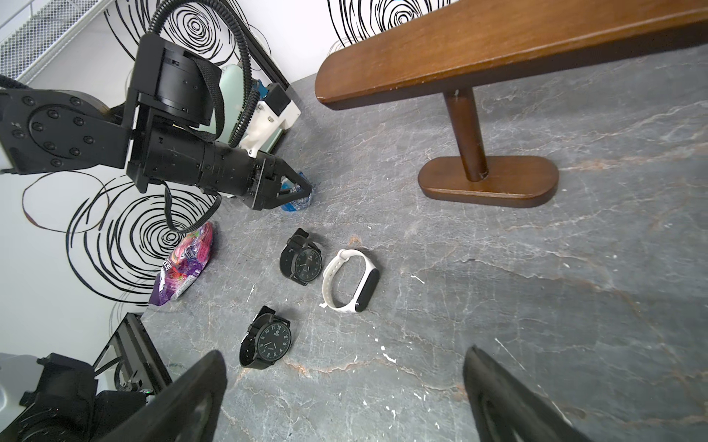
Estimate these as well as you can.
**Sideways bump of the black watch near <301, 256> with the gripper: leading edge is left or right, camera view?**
left

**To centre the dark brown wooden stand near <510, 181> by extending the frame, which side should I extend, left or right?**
right

